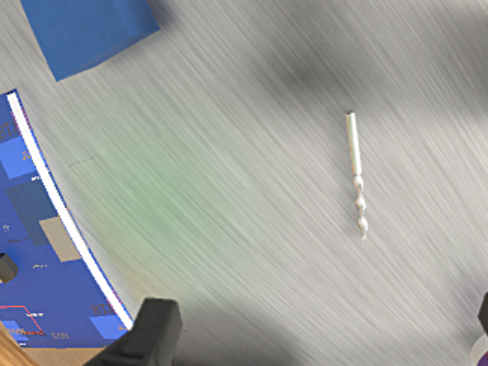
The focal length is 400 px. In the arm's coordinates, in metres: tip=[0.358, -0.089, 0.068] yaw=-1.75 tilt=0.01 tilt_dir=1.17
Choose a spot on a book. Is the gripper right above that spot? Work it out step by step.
Book: at (21, 220)
Going straight down, the gripper lands at: (317, 154)
Gap right in the image ~ -0.179 m
Gap up in the image ~ -0.040 m
Image right, in the arm's axes = (cos(yaw), sin(yaw)) = (cos(-1.75), sin(-1.75)) = (-0.178, -0.984)
Image up, in the arm's axes = (-sin(yaw), cos(yaw)) = (0.984, -0.178)
Move = gap right * image right + gap up * image up = -0.179 * (-0.178, -0.984) + (-0.040) * (0.984, -0.178) = (-0.007, 0.183) m
Target = tip + move = (0.358, -0.089) + (-0.007, 0.183) = (0.351, 0.094) m
Length of the move = sqrt((-0.007)**2 + 0.183**2) = 0.183 m
Lined up (within 0.02 m)? 0.183 >= 0.02, so no
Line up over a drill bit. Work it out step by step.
Drill bit: at (356, 167)
Going straight down, the gripper lands at: (317, 154)
Gap right in the image ~ 0.019 m
Gap up in the image ~ -0.005 m
Image right, in the arm's axes = (cos(yaw), sin(yaw)) = (cos(-1.75), sin(-1.75)) = (-0.178, -0.984)
Image up, in the arm's axes = (-sin(yaw), cos(yaw)) = (0.984, -0.178)
Move = gap right * image right + gap up * image up = 0.019 * (-0.178, -0.984) + (-0.005) * (0.984, -0.178) = (-0.008, -0.018) m
Target = tip + move = (0.358, -0.089) + (-0.008, -0.018) = (0.350, -0.107) m
Length of the move = sqrt((-0.008)**2 + (-0.018)**2) = 0.01970 m
Lined up to begin with (within 0.02 m)? 0.01970 < 0.02, so yes
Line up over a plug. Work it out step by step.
Plug: at (2, 268)
Going straight down, the gripper lands at: (317, 154)
Gap right in the image ~ -0.204 m
Gap up in the image ~ -0.076 m
Image right, in the arm's axes = (cos(yaw), sin(yaw)) = (cos(-1.75), sin(-1.75)) = (-0.178, -0.984)
Image up, in the arm's axes = (-sin(yaw), cos(yaw)) = (0.984, -0.178)
Move = gap right * image right + gap up * image up = -0.204 * (-0.178, -0.984) + (-0.076) * (0.984, -0.178) = (-0.038, 0.214) m
Target = tip + move = (0.358, -0.089) + (-0.038, 0.214) = (0.320, 0.125) m
Length of the move = sqrt((-0.038)**2 + 0.214**2) = 0.217 m
Lined up to begin with (within 0.02 m)? 0.217 >= 0.02, so no
